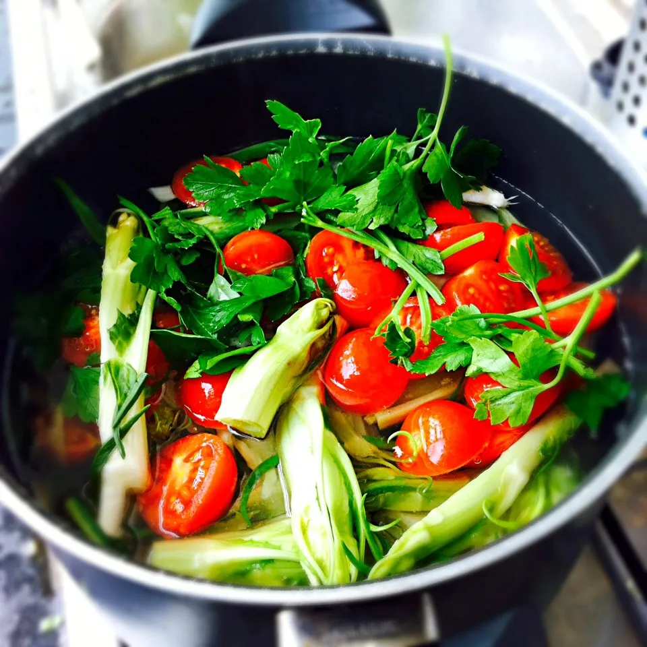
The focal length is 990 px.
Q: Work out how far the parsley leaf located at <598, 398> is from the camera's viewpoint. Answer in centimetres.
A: 30.3 cm
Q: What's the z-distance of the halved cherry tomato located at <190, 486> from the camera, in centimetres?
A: 30.1 cm
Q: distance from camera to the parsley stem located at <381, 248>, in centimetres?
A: 33.4 cm
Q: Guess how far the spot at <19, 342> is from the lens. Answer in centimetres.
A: 32.5 cm
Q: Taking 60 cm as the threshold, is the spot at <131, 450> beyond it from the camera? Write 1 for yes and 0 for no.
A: 0
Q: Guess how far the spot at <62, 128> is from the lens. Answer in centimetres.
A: 32.3 cm
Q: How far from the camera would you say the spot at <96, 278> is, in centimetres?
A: 34.3 cm
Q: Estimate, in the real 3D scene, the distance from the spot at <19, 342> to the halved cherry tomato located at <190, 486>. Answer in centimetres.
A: 7.7 cm
